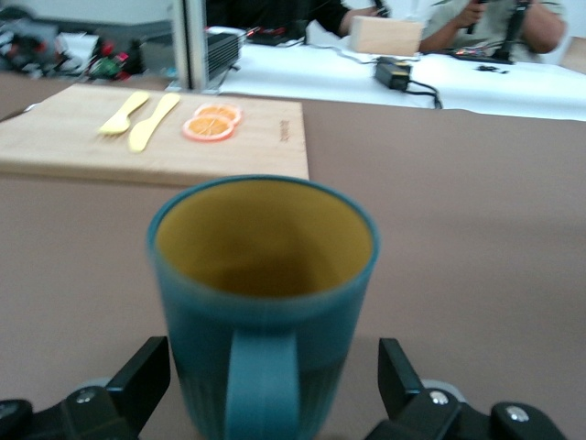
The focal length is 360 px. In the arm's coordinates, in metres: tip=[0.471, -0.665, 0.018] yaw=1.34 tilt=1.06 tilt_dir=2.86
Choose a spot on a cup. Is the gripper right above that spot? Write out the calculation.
Cup: pixel (263, 260)
Going straight down, the gripper lands at: (271, 387)
Gap right in the picture ≈ -0.007 m
Gap up in the picture ≈ 0.023 m
Picture right, in the arm's axes = (cos(yaw), sin(yaw)) = (cos(1.34), sin(1.34)) = (0.229, 0.973)
Picture up, in the arm's axes = (-sin(yaw), cos(yaw)) = (-0.973, 0.229)
Move = gap right · picture right + gap up · picture up = -0.007 · (0.229, 0.973) + 0.023 · (-0.973, 0.229) = (-0.024, -0.002) m
Goal = tip + move = (0.471, -0.665) + (-0.024, -0.002) = (0.447, -0.667) m
Distance to move = √((-0.024)² + (-0.002)²) = 0.024 m
Lined up (within 0.02 m)? 0.024 ≥ 0.02, so no
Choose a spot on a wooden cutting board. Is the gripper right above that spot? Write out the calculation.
Wooden cutting board: pixel (53, 139)
Going straight down, the gripper lands at: (271, 387)
Gap right in the picture ≈ -0.233 m
Gap up in the picture ≈ 0.241 m
Picture right, in the arm's axes = (cos(yaw), sin(yaw)) = (cos(1.34), sin(1.34)) = (0.229, 0.973)
Picture up, in the arm's axes = (-sin(yaw), cos(yaw)) = (-0.973, 0.229)
Move = gap right · picture right + gap up · picture up = -0.233 · (0.229, 0.973) + 0.241 · (-0.973, 0.229) = (-0.288, -0.172) m
Goal = tip + move = (0.471, -0.665) + (-0.288, -0.172) = (0.183, -0.837) m
Distance to move = √((-0.288)² + (-0.172)²) = 0.335 m
Lined up (within 0.02 m)? 0.335 ≥ 0.02, so no
